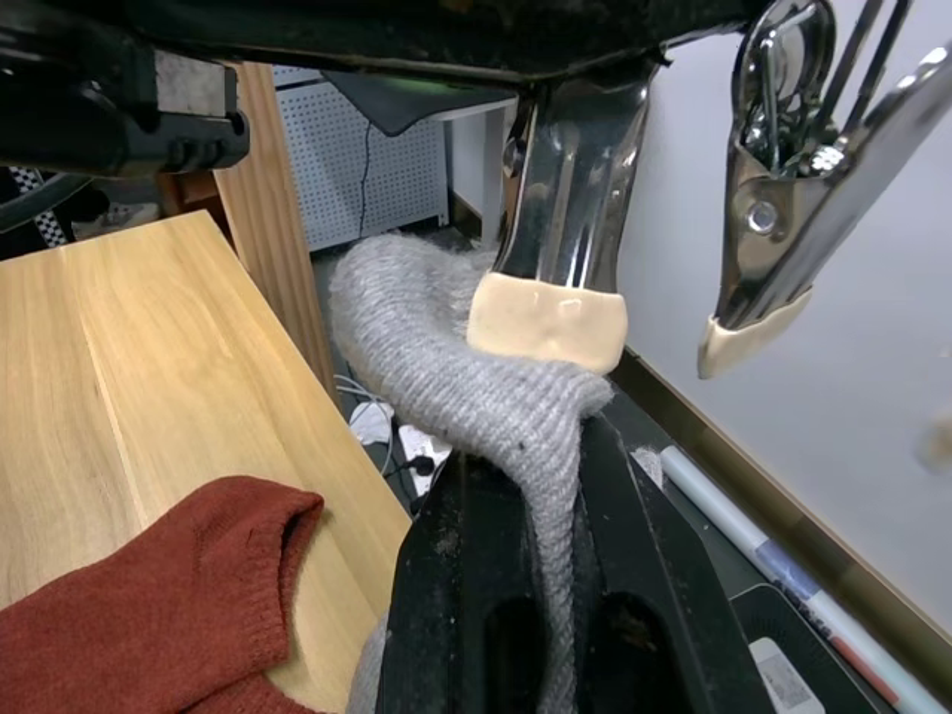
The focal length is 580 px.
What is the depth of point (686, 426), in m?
1.047
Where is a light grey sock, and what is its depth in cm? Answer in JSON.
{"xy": [402, 290], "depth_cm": 8.0}
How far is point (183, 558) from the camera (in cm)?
23.0
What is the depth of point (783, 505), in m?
0.910
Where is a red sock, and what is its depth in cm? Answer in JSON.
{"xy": [173, 625], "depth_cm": 21.1}
